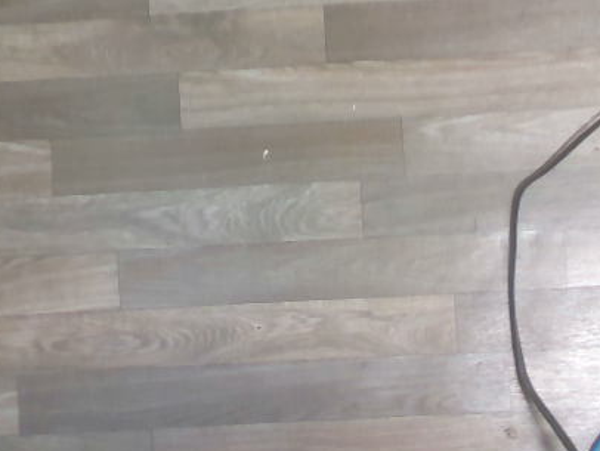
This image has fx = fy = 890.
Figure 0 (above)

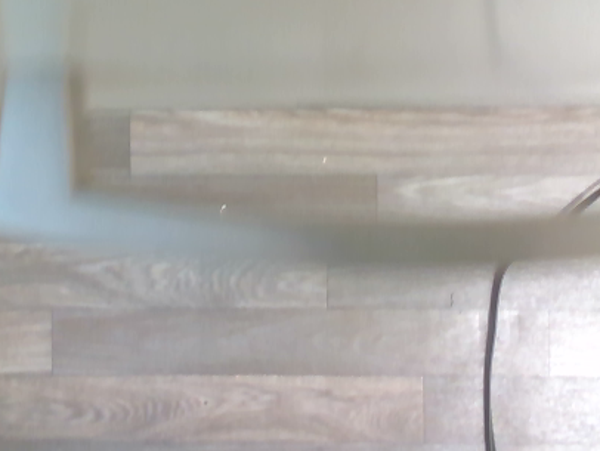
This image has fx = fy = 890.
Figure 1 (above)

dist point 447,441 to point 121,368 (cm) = 32.4
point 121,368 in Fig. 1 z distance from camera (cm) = 89.1
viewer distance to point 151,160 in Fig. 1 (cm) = 87.8
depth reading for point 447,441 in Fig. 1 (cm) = 89.0
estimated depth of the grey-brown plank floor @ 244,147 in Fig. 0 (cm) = 98.1
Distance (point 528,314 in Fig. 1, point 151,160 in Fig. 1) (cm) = 39.5
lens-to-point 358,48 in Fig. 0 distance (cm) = 97.5
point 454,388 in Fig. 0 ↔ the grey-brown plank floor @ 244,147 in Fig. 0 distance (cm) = 34.4
